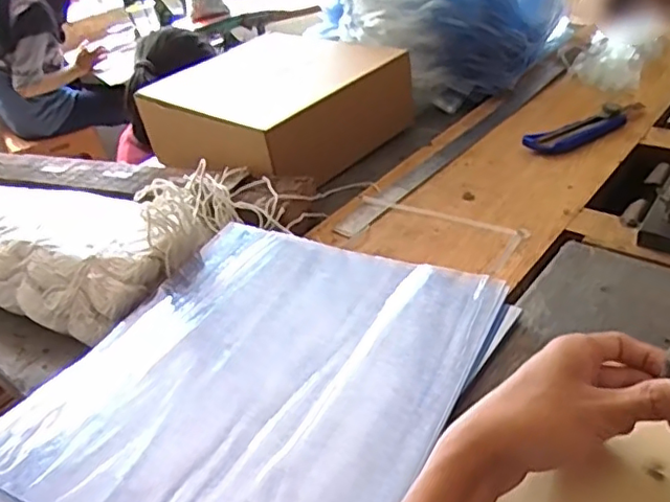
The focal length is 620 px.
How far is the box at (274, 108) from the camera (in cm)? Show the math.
Edges: (139, 90), (411, 123)
Actual span ≈ 35.3 cm
Span in pixels = √((411 − 139)² + (123 − 90)²) = 274 px
Distance = focal length × actual span ÷ span in pixels = 620 × 35.3 ÷ 274 = 79.9 cm
